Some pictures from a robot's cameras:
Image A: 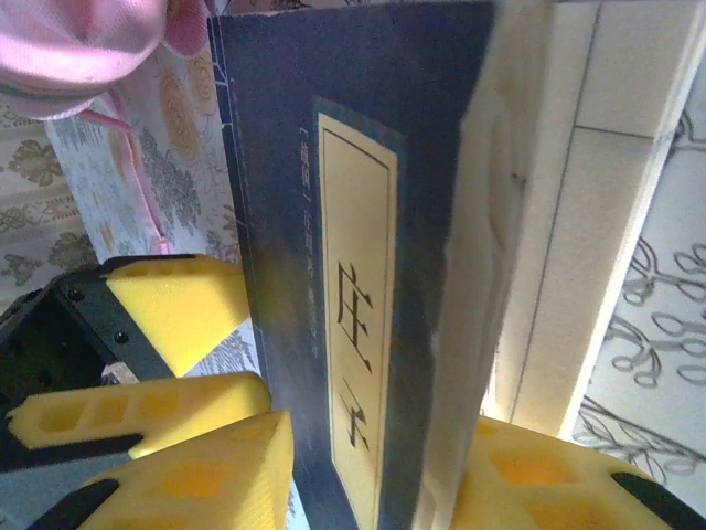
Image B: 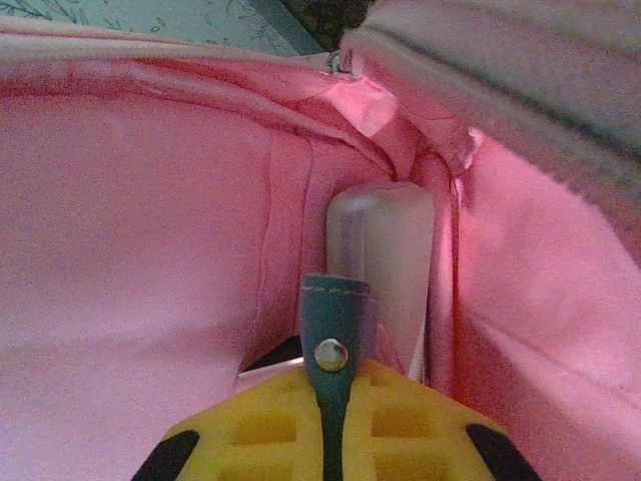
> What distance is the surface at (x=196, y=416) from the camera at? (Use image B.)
Depth: 68 millimeters.
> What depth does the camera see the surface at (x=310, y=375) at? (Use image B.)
About 82 millimeters from the camera.
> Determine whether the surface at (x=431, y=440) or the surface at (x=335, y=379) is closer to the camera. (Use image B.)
The surface at (x=431, y=440) is nearer the lens.
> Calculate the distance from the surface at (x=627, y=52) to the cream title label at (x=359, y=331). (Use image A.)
They're about 62 millimeters apart.
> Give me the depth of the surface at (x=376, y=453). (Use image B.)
Maybe 58 millimeters.
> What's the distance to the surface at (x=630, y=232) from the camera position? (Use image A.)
Approximately 69 millimeters.
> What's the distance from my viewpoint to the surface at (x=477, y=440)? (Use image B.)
59 millimeters.
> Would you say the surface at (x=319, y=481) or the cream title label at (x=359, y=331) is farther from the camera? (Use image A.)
Farther: the surface at (x=319, y=481)
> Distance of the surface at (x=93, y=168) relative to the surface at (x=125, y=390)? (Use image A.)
Looks like 369 millimeters.
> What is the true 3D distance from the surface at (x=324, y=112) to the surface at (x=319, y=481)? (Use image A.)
Roughly 116 millimeters in a straight line.
